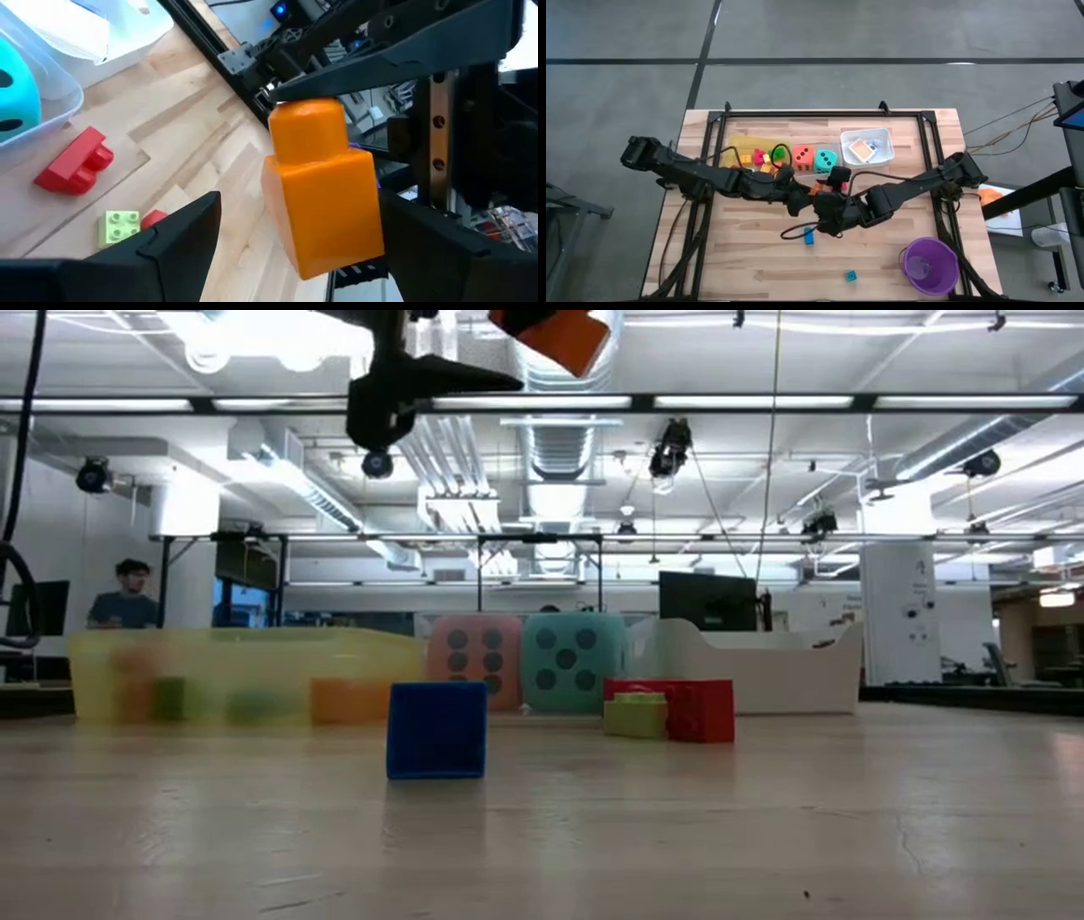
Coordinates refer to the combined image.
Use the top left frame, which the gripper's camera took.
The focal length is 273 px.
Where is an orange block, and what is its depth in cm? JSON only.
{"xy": [323, 184], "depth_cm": 8.5}
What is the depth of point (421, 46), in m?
0.09
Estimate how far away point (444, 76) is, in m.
0.12
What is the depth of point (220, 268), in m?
0.34
